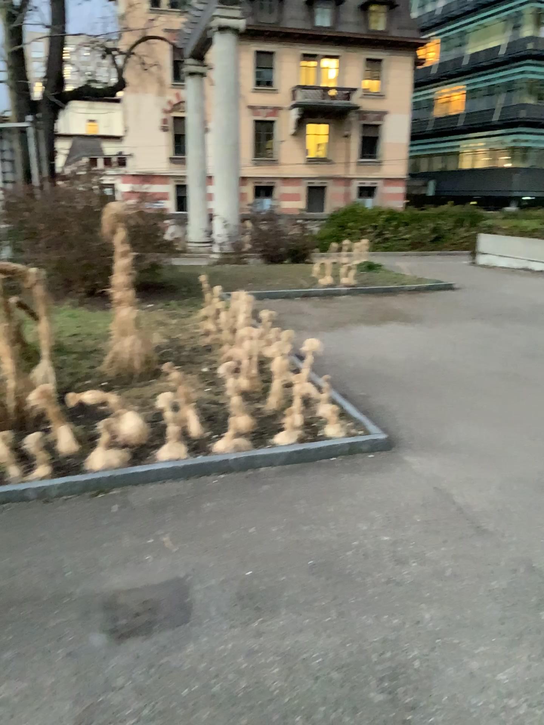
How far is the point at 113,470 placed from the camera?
130 inches

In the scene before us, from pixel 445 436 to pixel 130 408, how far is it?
6.32 feet

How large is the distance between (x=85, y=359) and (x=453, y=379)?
9.83 ft

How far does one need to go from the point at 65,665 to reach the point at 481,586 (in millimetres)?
1531

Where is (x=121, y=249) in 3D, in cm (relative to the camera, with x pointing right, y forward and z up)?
(-112, 450, 79)

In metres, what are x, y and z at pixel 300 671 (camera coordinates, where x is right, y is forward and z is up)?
(0.09, 1.93, -1.02)

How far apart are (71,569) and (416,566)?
143cm

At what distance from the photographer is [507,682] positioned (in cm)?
186

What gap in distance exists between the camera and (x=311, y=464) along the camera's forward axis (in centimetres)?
343

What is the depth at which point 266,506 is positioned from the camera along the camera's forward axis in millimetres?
2979

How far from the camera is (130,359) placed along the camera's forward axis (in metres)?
4.62

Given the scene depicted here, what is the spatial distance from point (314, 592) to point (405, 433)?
5.54ft

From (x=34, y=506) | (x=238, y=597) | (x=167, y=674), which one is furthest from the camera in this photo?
(x=34, y=506)

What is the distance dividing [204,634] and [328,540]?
2.48 feet

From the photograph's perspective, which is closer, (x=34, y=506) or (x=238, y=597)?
(x=238, y=597)

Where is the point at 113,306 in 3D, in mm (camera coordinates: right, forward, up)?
(-1203, 4590, 372)

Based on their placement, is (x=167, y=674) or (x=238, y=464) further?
(x=238, y=464)

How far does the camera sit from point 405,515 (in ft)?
9.35

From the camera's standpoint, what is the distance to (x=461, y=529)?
271 cm

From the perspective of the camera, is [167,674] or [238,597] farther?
[238,597]

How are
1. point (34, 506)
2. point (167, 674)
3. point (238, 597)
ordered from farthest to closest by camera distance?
point (34, 506) > point (238, 597) > point (167, 674)

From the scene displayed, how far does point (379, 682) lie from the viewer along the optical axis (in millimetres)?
1870

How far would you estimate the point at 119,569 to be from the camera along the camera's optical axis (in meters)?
2.50
